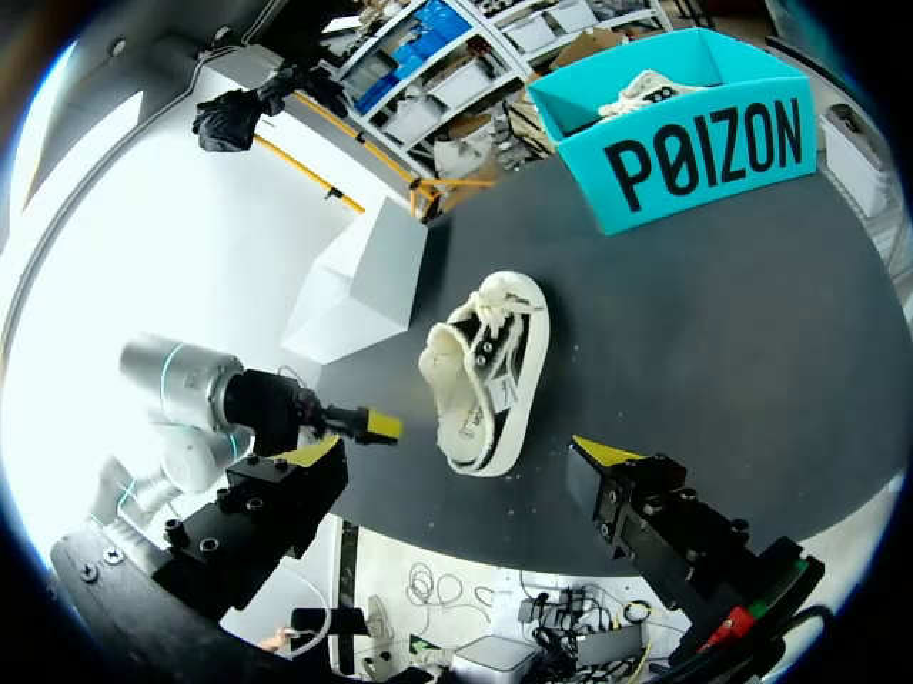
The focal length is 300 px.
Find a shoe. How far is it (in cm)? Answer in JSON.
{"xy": [482, 356], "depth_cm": 31.4}
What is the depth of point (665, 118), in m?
0.19
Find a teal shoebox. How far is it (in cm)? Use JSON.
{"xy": [651, 177], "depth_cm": 25.7}
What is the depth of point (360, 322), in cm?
56.1
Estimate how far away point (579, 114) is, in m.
0.41
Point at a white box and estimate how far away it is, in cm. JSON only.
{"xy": [471, 79], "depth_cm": 146.0}
